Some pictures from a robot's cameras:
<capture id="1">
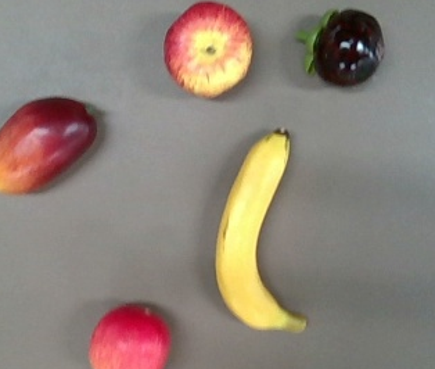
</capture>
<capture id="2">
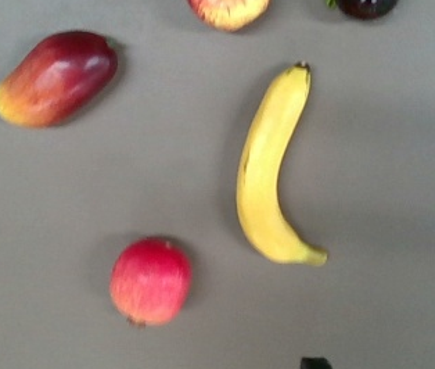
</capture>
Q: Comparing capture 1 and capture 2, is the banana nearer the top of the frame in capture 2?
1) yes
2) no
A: 1) yes
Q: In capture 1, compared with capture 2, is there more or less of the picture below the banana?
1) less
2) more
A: 1) less
